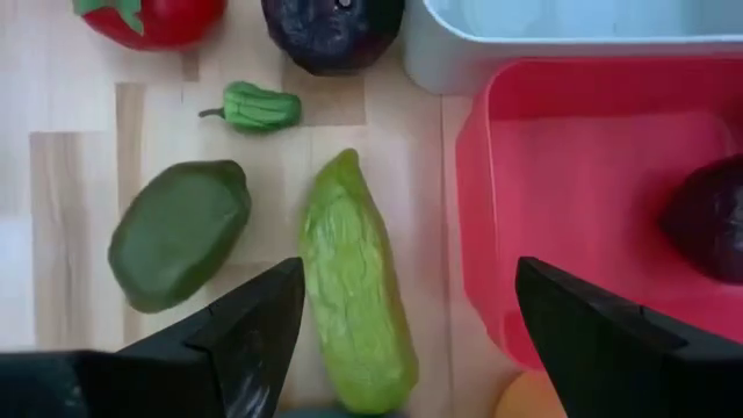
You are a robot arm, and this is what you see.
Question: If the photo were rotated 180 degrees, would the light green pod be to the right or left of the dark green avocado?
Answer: Left

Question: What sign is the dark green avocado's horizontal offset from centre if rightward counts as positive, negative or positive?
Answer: Negative

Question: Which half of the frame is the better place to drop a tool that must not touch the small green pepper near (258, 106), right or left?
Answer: Right

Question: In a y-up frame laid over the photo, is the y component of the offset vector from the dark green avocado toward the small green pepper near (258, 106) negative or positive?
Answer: Positive

